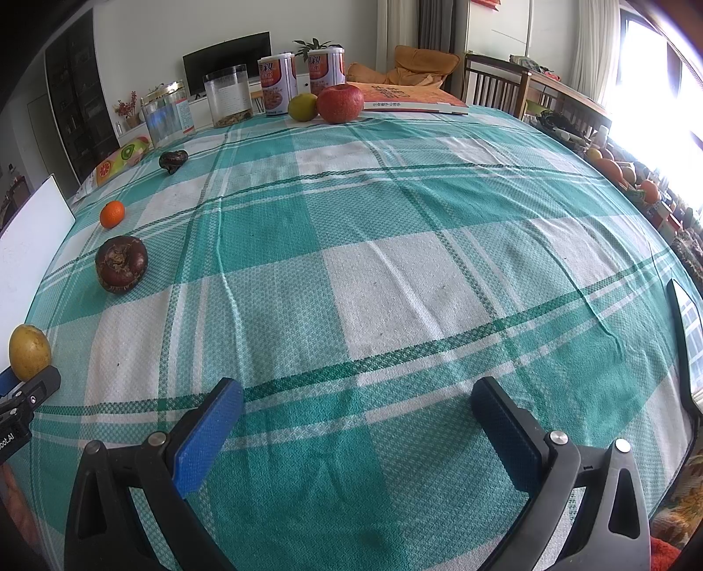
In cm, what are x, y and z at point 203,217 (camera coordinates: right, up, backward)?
(-12.5, 7.0, -18.9)

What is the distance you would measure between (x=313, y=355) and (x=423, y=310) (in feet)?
0.193

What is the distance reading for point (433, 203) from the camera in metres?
0.193

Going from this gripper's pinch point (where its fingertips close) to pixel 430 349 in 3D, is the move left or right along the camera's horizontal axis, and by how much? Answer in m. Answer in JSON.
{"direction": "right", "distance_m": 0.034}

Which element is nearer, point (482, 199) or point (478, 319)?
point (478, 319)

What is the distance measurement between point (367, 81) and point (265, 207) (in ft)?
6.310

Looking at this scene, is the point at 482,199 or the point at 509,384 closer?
the point at 509,384

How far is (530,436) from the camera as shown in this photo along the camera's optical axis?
0.204 feet

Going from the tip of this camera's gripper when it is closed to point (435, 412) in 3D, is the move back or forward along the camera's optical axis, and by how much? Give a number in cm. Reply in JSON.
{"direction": "back", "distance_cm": 2.5}

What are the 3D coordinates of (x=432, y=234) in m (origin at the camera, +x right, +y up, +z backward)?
(0.051, 0.045, -0.171)

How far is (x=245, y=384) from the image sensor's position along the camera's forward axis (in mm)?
111

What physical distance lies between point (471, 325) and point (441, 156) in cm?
20.9

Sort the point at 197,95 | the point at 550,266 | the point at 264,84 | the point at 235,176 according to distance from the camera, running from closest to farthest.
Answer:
the point at 550,266 → the point at 235,176 → the point at 264,84 → the point at 197,95

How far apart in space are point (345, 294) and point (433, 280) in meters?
0.050

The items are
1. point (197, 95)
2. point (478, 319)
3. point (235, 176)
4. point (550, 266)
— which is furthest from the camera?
point (197, 95)

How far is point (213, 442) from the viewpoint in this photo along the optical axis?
76 millimetres

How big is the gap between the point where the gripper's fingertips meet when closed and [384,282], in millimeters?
52

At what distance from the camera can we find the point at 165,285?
148 millimetres

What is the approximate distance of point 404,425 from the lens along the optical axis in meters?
0.101

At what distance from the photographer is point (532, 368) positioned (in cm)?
11.3

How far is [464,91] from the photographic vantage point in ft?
5.312

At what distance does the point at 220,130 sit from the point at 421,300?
1.528 feet

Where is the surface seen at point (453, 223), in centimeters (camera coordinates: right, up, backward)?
(7.0, 5.6, -17.9)

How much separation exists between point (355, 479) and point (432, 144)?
32.3 centimetres

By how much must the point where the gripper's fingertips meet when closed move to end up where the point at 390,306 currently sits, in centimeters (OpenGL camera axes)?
(1.6, 3.4, -0.7)

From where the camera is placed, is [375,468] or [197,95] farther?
[197,95]

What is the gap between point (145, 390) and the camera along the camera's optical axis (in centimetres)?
10.5
